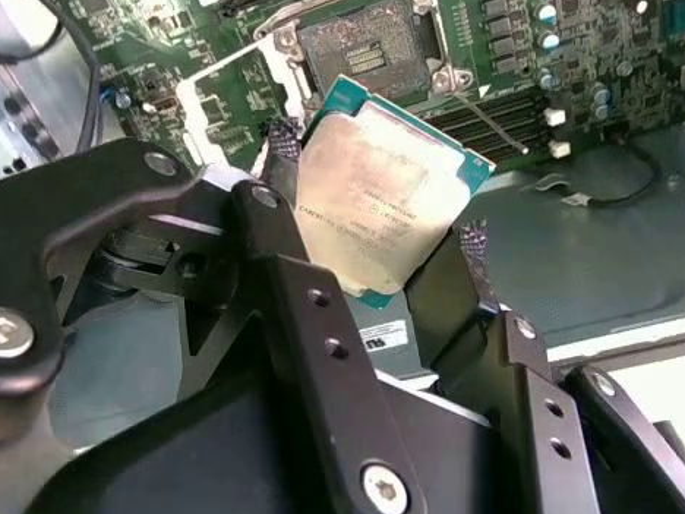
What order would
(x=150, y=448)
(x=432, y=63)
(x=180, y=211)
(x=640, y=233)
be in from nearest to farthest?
(x=150, y=448) → (x=180, y=211) → (x=640, y=233) → (x=432, y=63)

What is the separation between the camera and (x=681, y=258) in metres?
0.251

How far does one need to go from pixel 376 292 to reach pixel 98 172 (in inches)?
3.43

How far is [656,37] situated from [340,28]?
0.163 metres

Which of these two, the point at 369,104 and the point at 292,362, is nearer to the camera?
the point at 292,362

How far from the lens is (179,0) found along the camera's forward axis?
0.287 meters

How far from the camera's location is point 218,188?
0.382 feet

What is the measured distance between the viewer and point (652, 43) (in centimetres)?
30.1

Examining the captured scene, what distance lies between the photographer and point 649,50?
0.997 feet

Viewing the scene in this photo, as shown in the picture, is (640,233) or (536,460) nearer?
(536,460)

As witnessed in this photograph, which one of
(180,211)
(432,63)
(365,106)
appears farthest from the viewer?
(432,63)

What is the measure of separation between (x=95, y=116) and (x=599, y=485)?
27.5cm

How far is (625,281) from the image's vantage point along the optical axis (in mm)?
252

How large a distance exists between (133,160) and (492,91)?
0.845ft

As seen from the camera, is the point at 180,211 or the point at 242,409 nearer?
the point at 242,409

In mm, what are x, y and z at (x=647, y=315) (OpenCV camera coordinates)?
(120, 23, 232)

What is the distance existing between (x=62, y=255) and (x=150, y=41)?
25.6cm

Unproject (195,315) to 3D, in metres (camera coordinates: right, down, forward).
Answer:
(-0.028, 0.011, 0.109)

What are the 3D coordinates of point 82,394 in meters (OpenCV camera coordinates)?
(-0.141, 0.075, 0.311)

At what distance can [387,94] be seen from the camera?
12.34 inches

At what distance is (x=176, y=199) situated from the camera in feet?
0.331

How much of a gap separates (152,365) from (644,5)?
30.7 centimetres

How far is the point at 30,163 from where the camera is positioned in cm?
25.4
